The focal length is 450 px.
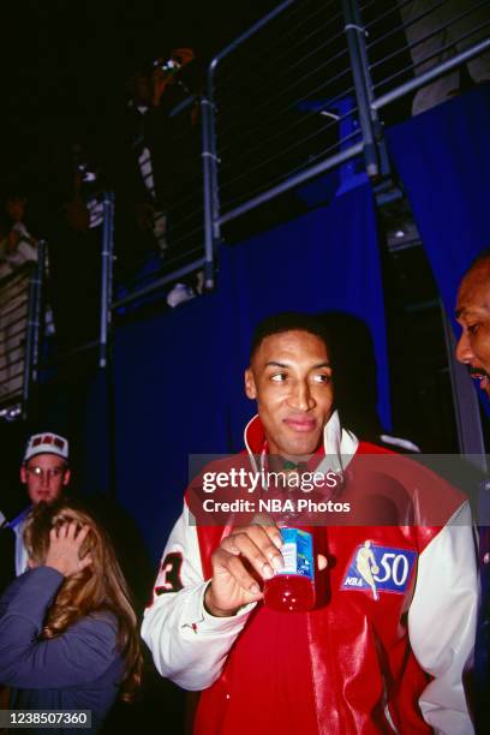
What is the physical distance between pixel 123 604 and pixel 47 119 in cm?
469

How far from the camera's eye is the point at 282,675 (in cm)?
130

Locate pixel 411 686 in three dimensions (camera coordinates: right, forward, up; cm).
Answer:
(50, 136, -96)

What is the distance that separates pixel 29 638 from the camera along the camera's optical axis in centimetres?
191

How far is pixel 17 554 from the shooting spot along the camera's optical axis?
10.4ft

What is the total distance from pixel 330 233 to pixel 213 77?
1823 mm

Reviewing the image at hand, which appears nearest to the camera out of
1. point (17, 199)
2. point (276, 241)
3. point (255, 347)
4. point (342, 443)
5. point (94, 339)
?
point (342, 443)

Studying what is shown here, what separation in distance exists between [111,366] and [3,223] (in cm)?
294

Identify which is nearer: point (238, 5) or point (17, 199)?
point (238, 5)

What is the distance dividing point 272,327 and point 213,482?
67cm

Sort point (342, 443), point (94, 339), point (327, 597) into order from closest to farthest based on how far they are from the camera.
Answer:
point (327, 597) → point (342, 443) → point (94, 339)

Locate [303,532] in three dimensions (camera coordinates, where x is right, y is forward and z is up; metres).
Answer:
(0.14, 1.11, -0.41)

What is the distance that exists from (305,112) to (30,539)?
10.7ft

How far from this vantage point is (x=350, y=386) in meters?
2.28

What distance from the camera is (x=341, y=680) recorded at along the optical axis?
1250 mm

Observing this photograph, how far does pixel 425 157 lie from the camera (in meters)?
2.06

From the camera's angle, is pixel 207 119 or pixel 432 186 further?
pixel 207 119

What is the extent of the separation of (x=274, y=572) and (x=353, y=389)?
136 centimetres

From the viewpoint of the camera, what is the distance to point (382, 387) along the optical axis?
2.03m

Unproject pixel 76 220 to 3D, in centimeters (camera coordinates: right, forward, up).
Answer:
(-163, 436, 142)

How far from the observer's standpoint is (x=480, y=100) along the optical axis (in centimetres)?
195

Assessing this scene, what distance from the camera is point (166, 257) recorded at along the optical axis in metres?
3.72

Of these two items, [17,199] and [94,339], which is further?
[17,199]
